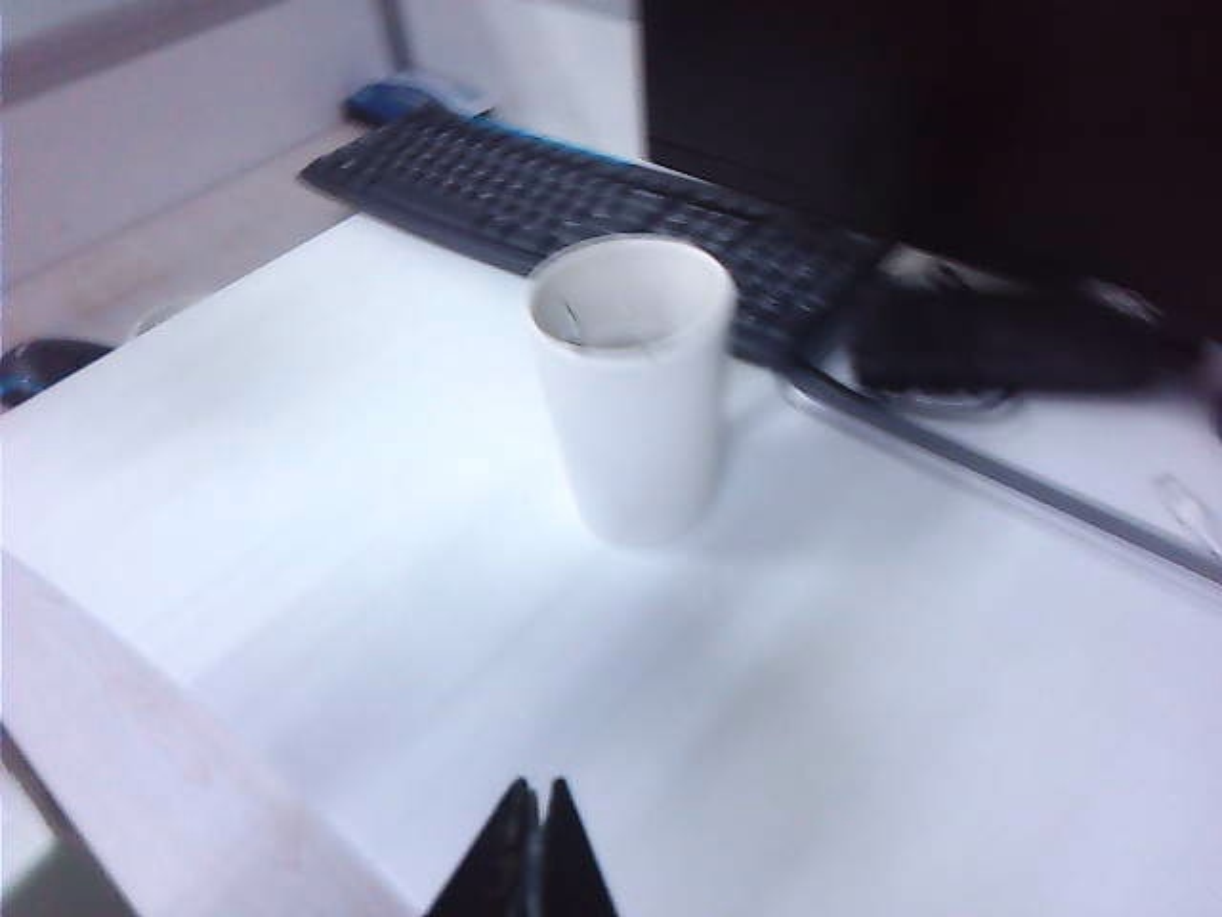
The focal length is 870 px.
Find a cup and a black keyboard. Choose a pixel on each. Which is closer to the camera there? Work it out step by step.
Cup: at (631, 310), depth ≈ 38.8 cm
Black keyboard: at (506, 195), depth ≈ 61.3 cm
Depths: 38.8 < 61.3
Closer to the camera: cup
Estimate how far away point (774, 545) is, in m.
0.406
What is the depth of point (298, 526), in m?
0.441
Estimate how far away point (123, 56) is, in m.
0.716
